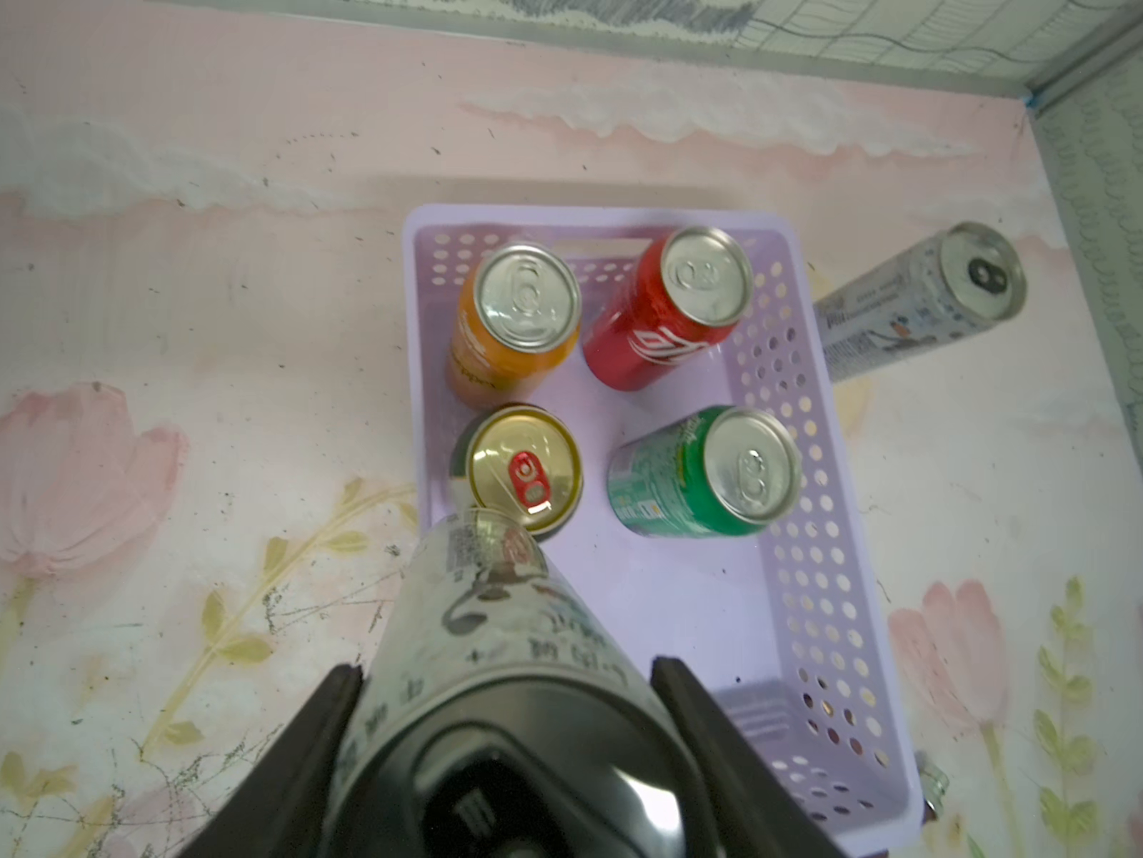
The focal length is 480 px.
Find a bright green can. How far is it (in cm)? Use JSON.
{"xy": [707, 477], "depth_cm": 23.6}
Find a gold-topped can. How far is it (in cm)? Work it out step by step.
Location: (516, 457)
Opposite edges: (456, 443), (582, 489)
Apparent size = √((582 − 456)² + (489 − 443)²) = 134 px
Physical size ≈ 6.1 cm
Depth = focal length × physical size ÷ apparent size = 480 × 6.1 ÷ 134 = 21.9 cm
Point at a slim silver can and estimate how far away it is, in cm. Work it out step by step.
Location: (940, 293)
Opposite edges: (900, 254), (935, 347)
Apparent size = √((935 − 900)² + (347 − 254)²) = 99 px
Physical size ≈ 5.3 cm
Depth = focal length × physical size ÷ apparent size = 480 × 5.3 ÷ 99 = 25.7 cm
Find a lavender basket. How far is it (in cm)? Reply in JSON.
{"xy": [759, 605], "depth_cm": 34.6}
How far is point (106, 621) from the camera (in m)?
0.28
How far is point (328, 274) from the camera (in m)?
0.34
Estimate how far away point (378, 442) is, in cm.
32.4
